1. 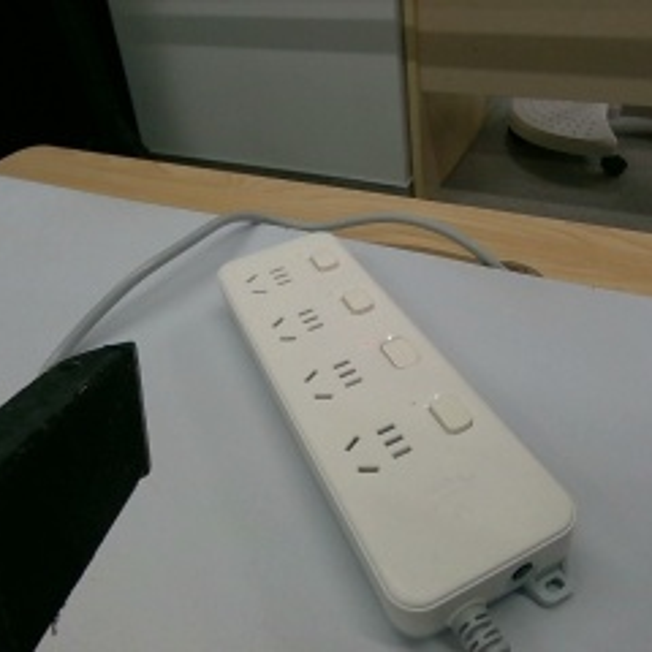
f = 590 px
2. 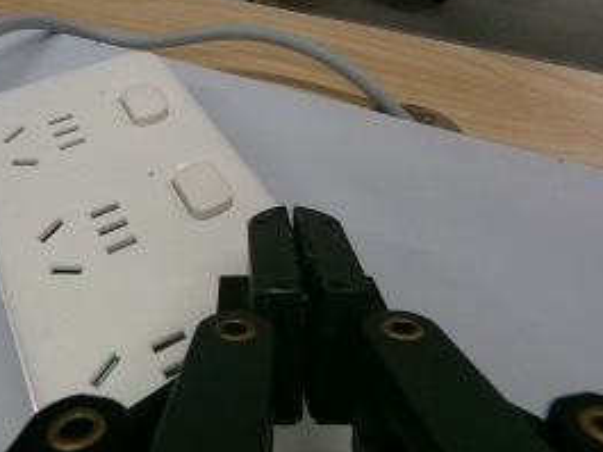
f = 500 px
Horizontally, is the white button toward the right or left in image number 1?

Right

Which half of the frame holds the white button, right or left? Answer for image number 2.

Left

